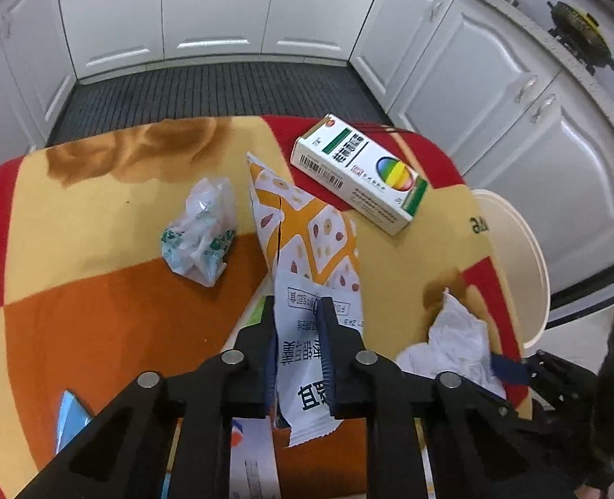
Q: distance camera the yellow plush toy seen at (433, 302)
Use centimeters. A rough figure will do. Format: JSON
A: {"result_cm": null}
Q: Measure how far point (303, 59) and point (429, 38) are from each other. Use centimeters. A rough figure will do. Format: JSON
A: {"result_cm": 67}
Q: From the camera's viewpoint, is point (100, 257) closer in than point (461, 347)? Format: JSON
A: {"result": true}
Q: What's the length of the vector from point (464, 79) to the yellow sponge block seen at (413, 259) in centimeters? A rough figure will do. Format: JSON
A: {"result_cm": null}
